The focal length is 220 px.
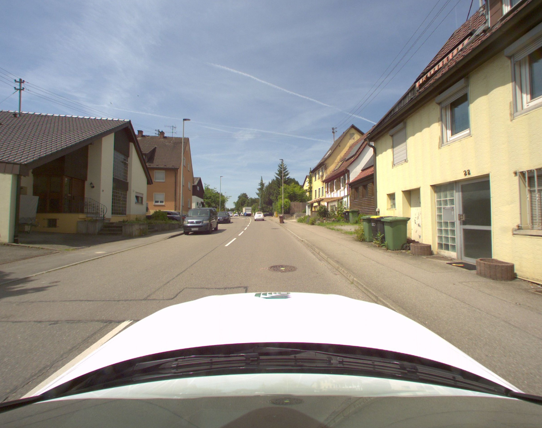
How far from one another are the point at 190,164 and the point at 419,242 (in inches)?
1362

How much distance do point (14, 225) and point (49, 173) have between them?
4950 mm

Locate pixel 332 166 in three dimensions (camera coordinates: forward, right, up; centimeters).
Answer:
(2688, 756, 571)

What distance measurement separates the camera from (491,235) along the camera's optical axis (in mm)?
4660

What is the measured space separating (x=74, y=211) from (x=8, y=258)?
7.65m

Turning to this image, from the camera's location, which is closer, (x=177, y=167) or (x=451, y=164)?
(x=451, y=164)

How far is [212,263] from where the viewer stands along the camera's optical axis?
21.7 ft

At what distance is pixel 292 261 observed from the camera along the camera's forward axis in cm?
671

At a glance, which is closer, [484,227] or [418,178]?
[484,227]

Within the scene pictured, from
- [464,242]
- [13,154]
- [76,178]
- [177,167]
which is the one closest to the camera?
[464,242]

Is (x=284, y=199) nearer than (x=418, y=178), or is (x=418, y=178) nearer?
(x=418, y=178)

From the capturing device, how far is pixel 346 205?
19905 millimetres

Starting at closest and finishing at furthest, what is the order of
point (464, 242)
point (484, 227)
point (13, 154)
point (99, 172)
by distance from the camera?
1. point (484, 227)
2. point (464, 242)
3. point (13, 154)
4. point (99, 172)

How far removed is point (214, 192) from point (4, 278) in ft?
163

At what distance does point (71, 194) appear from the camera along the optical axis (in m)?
12.7

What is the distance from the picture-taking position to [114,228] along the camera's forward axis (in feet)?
42.2

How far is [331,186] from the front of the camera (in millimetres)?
24367

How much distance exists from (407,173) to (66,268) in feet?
36.1

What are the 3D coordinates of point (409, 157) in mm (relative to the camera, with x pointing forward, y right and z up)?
(7309, 4627, 1873)

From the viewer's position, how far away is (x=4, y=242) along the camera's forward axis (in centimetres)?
817

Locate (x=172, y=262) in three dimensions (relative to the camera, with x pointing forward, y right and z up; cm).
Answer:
(683, -307, -150)

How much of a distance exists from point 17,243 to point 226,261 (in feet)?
27.3

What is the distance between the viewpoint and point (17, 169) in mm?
8207
